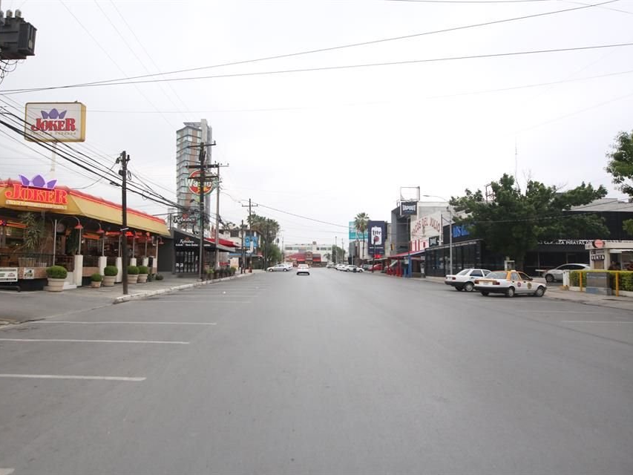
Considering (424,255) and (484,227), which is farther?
(424,255)

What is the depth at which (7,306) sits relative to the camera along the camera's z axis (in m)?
15.8

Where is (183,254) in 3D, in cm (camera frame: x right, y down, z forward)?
(-1416, 178, 4960)

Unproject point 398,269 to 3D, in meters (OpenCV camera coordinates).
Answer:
(11.68, 4.52, 67.67)

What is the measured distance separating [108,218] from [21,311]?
39.8ft

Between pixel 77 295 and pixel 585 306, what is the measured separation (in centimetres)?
2242

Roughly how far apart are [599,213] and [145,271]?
3992cm

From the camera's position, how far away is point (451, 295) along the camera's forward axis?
26541mm

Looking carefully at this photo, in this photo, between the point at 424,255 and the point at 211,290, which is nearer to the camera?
the point at 211,290

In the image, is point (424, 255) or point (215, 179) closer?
point (215, 179)

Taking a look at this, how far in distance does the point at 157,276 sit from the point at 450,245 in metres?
27.4

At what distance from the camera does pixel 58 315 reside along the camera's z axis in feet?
49.5

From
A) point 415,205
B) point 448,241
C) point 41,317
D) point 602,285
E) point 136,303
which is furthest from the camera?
point 415,205

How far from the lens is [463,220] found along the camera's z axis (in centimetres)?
3958

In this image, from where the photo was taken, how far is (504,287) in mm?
25102

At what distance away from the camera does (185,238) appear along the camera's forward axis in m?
43.0

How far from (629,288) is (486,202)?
541 inches

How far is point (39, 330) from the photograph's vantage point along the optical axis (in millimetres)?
11799

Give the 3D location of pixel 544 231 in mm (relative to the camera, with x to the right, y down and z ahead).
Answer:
(16219, -448, 33983)

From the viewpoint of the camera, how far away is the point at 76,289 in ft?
78.7

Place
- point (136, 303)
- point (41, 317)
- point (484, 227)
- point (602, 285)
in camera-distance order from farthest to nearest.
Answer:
point (484, 227), point (602, 285), point (136, 303), point (41, 317)

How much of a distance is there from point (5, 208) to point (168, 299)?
878 cm

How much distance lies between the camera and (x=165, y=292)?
85.3ft
